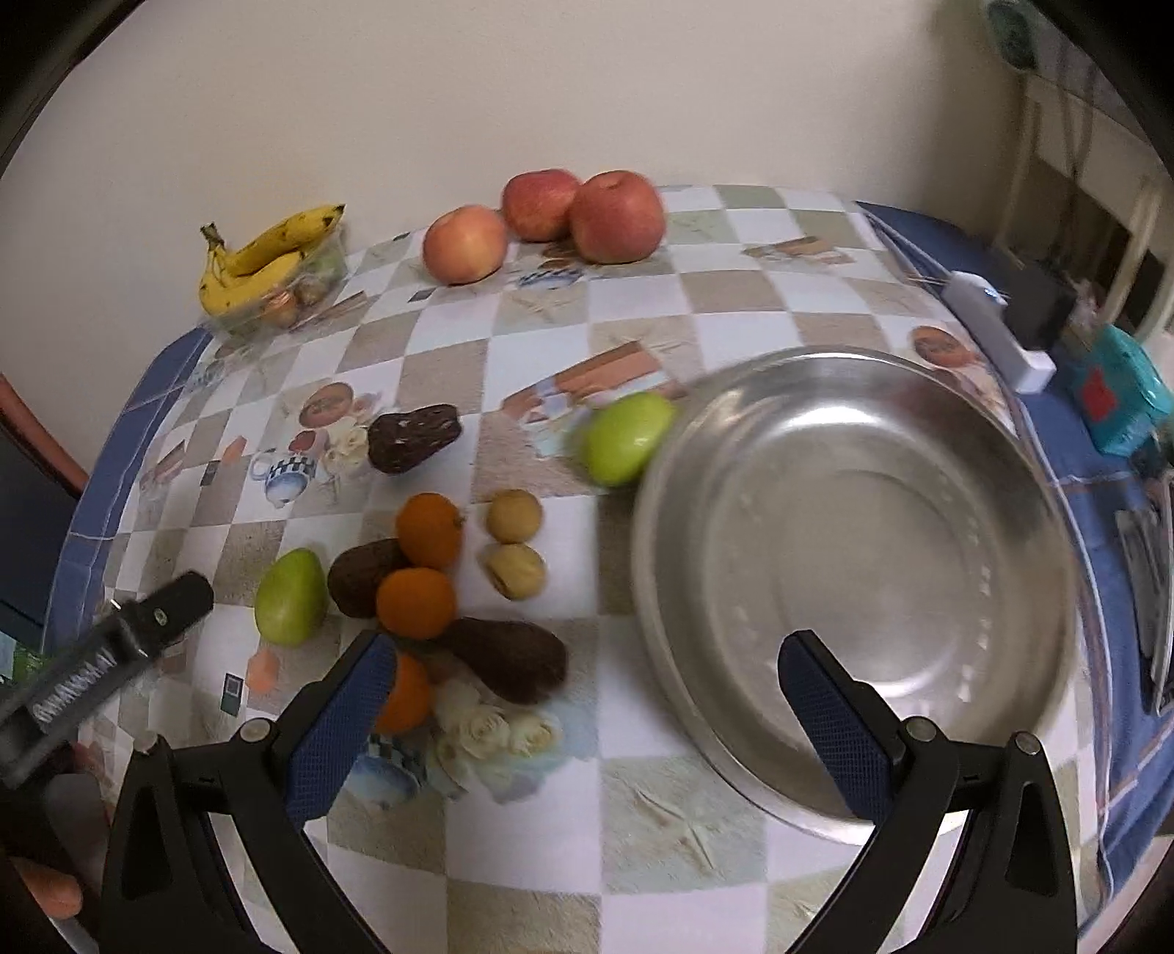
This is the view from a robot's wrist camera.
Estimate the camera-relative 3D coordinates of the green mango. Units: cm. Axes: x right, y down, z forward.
(-14.2, 4.6, 18.1)
